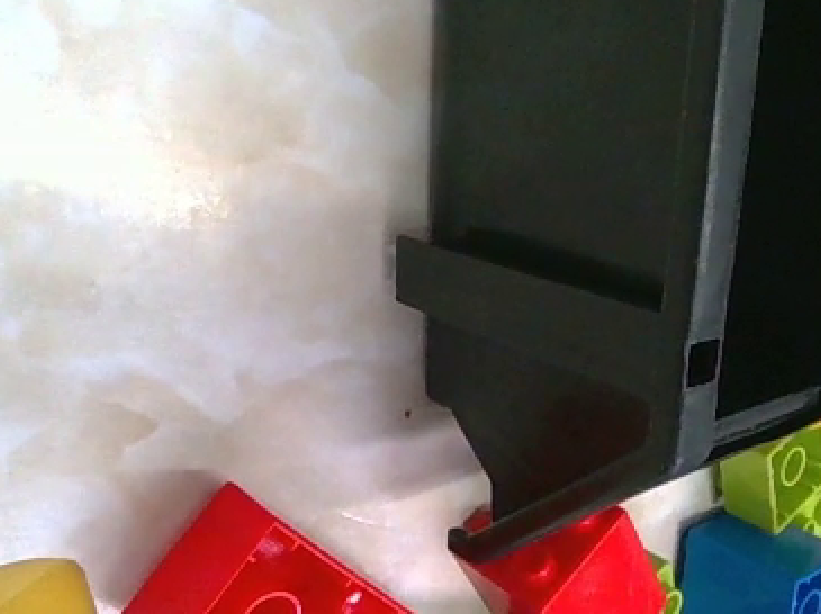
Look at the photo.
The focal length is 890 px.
When listing objects in order starting from the image's left edge, does the blue brick at (x=759, y=590) come before or after the gripper?
(1) after (2) before
(1)

Sweeping sideways from the photo's centre, which direction gets you to the edge without ever passing the blue brick at (x=759, y=590), right or left?
(1) right (2) left
(2)

